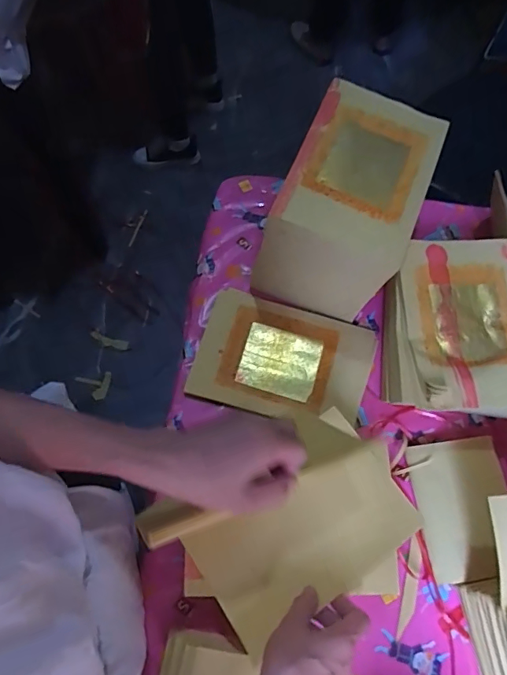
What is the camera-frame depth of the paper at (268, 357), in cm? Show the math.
Opposite edges: (201, 339), (365, 387)
True size across the view ~ 23.7 cm
Size in the image = sqrt((365 - 201)**2 + (387 - 339)**2) = 171 px
Focal length ~ 480 px
Depth = focal length * true size / size in the image = 480 * 23.7 / 171 = 66.5 cm
